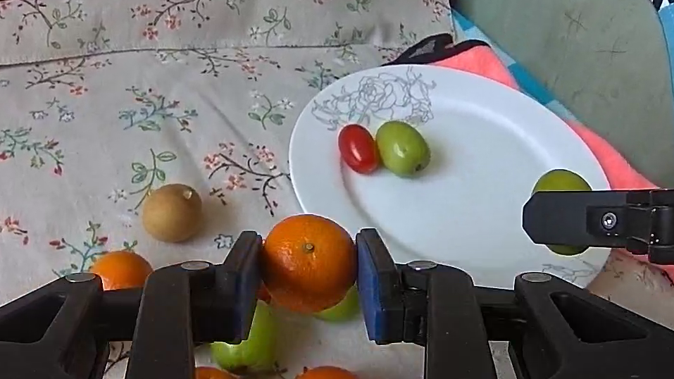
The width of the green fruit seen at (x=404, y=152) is 27 mm.
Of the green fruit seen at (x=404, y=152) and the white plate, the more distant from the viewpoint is the white plate.
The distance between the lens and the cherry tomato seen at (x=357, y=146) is 299 mm.
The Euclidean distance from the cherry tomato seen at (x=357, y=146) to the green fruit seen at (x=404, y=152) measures 27 mm.
